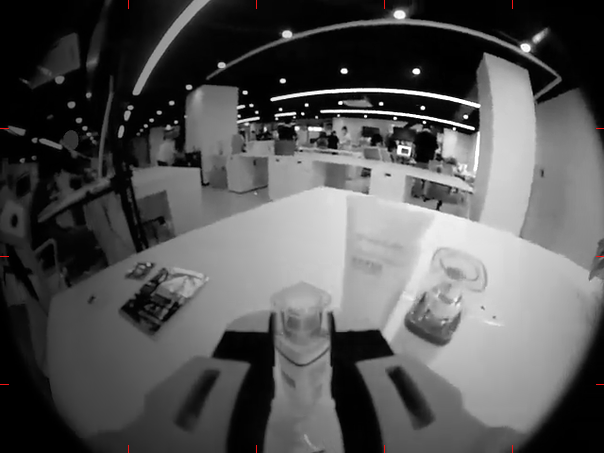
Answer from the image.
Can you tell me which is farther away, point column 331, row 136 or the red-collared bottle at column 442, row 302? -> point column 331, row 136
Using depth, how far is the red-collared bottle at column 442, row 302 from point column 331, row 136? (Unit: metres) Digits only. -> 5.6
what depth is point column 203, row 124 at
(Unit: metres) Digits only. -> 3.6
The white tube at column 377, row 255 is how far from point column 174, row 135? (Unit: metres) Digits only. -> 5.5
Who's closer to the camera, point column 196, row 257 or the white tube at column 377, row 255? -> white tube at column 377, row 255
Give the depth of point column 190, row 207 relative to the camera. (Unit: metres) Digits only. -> 1.7
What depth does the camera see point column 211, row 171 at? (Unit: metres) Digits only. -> 3.8
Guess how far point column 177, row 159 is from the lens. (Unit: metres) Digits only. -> 3.6
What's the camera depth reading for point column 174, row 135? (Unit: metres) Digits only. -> 3.8
